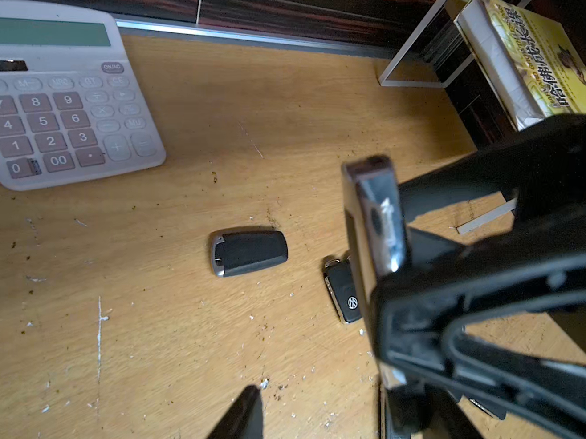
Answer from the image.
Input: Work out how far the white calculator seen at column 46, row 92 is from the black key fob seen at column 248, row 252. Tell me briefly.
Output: It comes to 8.3 in.
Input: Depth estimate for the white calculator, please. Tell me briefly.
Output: The camera is 10.1 in from the white calculator.
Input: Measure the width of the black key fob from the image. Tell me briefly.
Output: Best guess: 1.7 in.
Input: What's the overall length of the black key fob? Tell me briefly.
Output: Maybe 3.0 in.
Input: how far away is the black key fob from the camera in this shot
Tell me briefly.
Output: Somewhere near 11.7 in.
